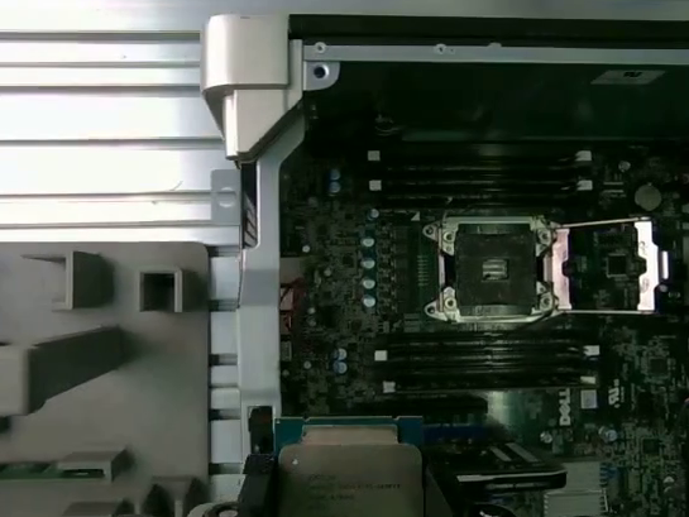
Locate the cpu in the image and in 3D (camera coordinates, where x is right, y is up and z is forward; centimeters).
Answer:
(347, 506), at (0.1, -7.3, 14.4)

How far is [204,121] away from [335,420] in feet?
0.923

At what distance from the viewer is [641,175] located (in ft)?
1.244

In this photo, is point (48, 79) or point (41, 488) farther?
point (48, 79)

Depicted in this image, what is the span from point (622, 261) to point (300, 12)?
11.88 inches

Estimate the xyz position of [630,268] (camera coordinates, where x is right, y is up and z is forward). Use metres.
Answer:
(0.209, -0.008, 0.375)

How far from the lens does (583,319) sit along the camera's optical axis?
36.9cm

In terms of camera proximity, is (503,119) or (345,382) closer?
(503,119)

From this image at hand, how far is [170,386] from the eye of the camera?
350 millimetres

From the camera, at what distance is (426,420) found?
0.353 meters

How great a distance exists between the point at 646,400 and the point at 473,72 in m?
0.283

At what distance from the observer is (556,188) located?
0.368 metres

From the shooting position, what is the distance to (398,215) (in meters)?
0.359

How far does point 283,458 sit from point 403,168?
0.253 m

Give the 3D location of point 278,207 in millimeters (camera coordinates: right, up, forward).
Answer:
(-28, 22, 216)

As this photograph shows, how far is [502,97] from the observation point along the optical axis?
273 mm

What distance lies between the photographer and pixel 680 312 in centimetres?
37.6

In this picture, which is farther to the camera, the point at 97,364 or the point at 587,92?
the point at 97,364
